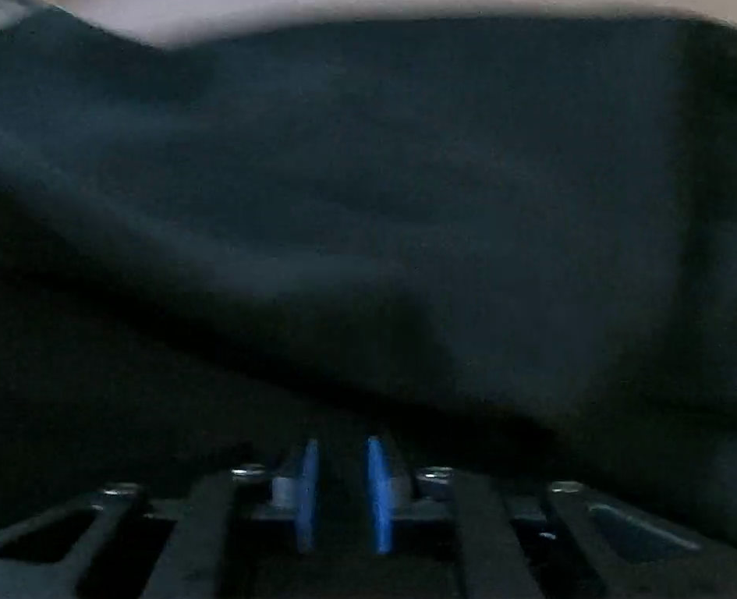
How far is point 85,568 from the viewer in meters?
0.063

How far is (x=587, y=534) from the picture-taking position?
2.97 inches

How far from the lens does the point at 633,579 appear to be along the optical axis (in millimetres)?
62

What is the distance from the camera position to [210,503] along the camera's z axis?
85 mm
